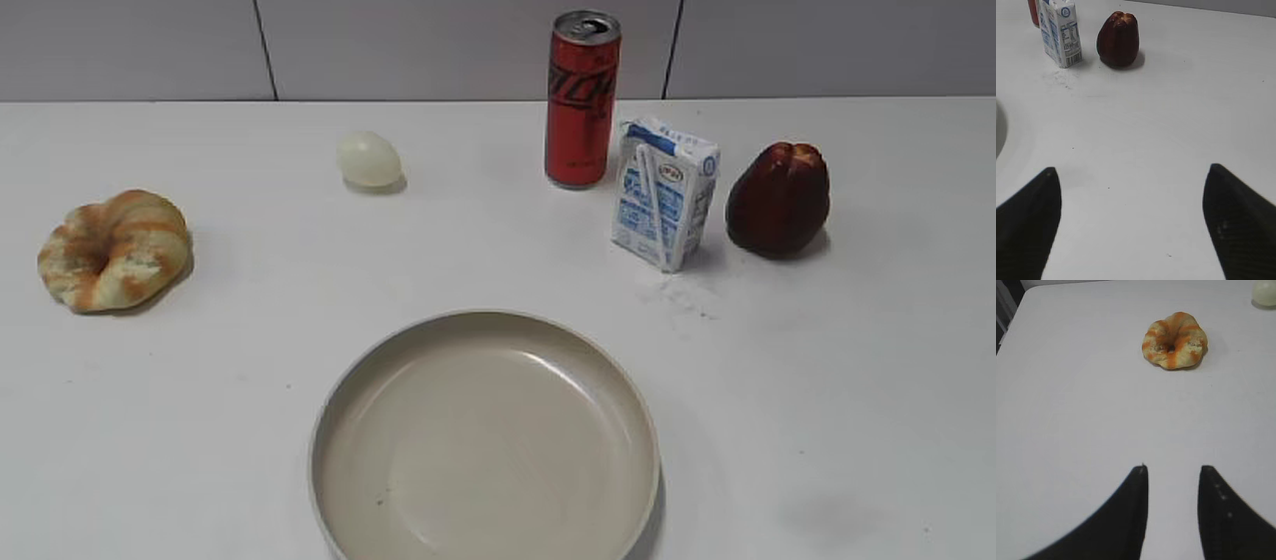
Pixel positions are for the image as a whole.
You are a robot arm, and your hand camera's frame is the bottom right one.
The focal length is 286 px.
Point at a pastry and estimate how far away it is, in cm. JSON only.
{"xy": [1174, 340], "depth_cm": 45.1}
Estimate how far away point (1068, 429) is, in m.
0.370
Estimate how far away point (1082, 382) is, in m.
0.421
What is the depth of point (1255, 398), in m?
0.393
